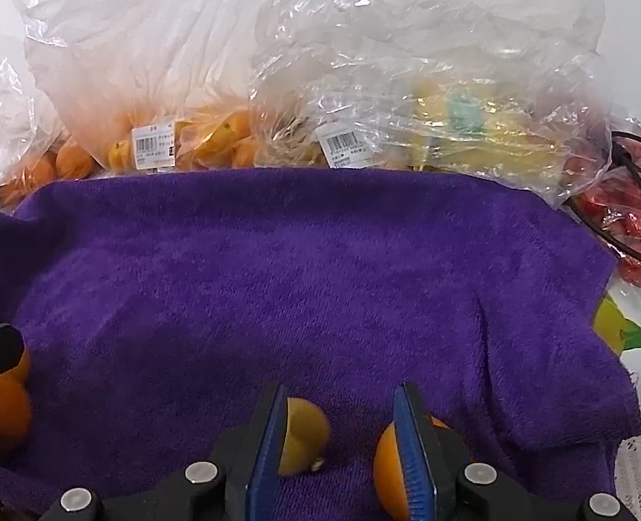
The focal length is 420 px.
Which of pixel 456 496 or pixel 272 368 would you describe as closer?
pixel 456 496

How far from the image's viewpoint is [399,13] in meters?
0.18

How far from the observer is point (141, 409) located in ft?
0.54

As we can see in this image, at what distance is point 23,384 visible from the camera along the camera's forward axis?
16.7 cm

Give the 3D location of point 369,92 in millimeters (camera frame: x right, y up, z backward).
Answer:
(27, 97, -228)

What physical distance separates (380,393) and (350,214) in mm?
114

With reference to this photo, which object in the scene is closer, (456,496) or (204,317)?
(456,496)

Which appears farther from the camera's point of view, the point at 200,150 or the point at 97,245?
the point at 200,150

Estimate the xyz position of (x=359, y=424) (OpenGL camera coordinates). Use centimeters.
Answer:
(1.5, -6.3, -15.2)

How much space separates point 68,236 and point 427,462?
0.944ft

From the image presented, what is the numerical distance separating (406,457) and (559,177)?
177 millimetres

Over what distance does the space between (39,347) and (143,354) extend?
74mm

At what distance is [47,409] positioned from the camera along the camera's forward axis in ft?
0.54

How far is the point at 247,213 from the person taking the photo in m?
0.26

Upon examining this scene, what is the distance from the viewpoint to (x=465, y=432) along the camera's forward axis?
0.14m

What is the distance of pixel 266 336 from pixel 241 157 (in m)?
0.16

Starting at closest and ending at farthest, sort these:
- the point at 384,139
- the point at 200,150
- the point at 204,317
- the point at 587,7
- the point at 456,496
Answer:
the point at 456,496
the point at 587,7
the point at 204,317
the point at 384,139
the point at 200,150

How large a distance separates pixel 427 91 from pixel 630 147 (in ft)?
0.55

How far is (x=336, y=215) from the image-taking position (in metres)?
0.24

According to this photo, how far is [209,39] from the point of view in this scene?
242 mm

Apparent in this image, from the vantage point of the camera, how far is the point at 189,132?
0.30 m

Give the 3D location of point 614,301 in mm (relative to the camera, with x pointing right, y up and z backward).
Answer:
(159, -20, -185)

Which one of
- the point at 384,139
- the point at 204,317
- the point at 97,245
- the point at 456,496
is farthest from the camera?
the point at 97,245
